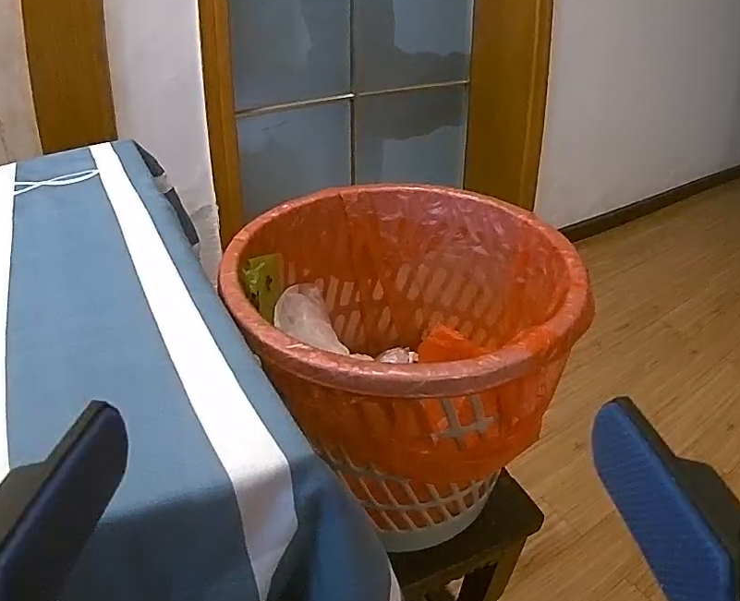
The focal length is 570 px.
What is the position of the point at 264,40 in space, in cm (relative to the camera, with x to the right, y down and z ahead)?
(-28.5, -69.8, 139.5)

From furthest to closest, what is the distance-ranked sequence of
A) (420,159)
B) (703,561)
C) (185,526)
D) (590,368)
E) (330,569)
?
1. (420,159)
2. (590,368)
3. (330,569)
4. (185,526)
5. (703,561)

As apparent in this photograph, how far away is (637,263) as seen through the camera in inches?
75.15

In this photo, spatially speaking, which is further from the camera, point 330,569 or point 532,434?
point 532,434

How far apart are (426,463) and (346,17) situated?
144.7 cm

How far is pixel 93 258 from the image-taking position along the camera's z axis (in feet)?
1.335

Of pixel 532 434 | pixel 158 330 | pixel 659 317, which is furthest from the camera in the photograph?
pixel 659 317

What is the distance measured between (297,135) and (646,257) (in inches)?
52.88

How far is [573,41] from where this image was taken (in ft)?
5.223

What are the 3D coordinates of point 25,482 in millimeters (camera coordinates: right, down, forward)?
(-56, 31, 78)

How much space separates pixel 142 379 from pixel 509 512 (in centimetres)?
42.1

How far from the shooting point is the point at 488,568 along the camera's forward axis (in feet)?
2.048

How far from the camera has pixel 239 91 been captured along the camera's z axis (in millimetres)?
1437

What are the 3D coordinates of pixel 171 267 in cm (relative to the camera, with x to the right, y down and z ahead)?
(-14.5, -2.3, 39.6)

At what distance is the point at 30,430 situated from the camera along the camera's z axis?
0.253m

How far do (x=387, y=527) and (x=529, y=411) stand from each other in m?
0.182

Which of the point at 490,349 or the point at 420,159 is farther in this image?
the point at 420,159

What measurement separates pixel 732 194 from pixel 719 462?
1998mm

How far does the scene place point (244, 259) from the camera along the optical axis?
0.437 m

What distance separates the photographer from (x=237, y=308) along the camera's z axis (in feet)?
1.211

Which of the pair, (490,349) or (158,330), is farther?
(490,349)

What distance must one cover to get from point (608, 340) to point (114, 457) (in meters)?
1.616

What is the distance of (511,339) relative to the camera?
1.717 ft
